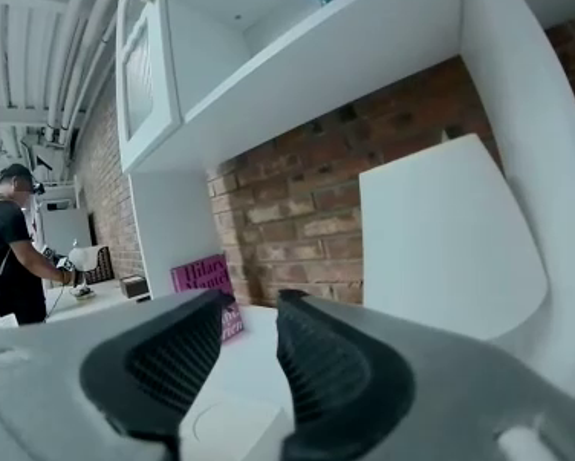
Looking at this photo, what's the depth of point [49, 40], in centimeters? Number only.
88.5
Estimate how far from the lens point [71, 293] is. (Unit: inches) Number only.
51.0
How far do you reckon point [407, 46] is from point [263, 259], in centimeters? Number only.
61.2
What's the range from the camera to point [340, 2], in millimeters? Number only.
145
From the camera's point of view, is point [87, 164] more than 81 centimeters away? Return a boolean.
True
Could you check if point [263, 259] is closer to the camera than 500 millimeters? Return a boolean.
False
